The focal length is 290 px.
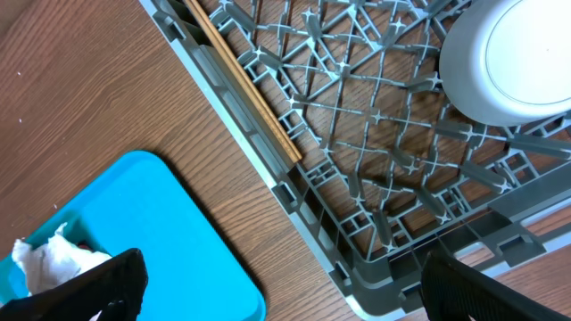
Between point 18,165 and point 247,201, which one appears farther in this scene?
point 18,165

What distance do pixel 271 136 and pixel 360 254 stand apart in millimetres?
183

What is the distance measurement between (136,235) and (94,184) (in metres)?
0.096

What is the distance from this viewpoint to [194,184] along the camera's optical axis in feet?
1.294

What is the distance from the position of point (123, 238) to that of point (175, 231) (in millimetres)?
90

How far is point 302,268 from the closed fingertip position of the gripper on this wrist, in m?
0.313

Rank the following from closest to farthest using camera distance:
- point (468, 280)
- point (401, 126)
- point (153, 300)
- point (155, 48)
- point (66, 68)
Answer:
1. point (468, 280)
2. point (401, 126)
3. point (155, 48)
4. point (66, 68)
5. point (153, 300)

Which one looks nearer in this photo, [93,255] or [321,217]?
[321,217]

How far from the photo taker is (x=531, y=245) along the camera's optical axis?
9.87 inches

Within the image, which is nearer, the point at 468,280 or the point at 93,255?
the point at 468,280

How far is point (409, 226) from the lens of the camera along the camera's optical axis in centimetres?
34.4

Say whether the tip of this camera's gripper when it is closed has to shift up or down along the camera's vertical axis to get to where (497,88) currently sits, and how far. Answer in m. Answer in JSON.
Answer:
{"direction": "up", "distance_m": 0.088}

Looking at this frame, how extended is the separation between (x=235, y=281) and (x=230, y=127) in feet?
0.817

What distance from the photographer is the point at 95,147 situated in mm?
415

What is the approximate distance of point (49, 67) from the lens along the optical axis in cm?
40.5

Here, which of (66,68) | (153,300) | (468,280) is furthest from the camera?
(153,300)

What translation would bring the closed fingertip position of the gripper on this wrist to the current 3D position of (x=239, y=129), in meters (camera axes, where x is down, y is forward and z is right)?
(-0.062, 0.167, -0.039)

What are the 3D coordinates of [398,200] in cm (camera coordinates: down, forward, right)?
(4.8, 34.1, 13.6)

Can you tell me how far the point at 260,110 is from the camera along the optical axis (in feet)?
1.078

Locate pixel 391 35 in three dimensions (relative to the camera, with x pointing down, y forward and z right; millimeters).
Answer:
(-124, 287, 108)

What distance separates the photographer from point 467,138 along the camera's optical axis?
0.251 meters

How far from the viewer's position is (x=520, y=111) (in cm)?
21.7

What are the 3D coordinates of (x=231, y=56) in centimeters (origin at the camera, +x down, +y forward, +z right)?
(-11.6, 32.7, -5.8)

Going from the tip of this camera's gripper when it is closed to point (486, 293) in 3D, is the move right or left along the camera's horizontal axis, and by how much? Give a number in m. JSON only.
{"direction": "right", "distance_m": 0.047}

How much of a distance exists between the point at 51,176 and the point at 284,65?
1.309 feet

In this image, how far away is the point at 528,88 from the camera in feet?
0.685

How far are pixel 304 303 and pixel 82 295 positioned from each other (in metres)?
0.376
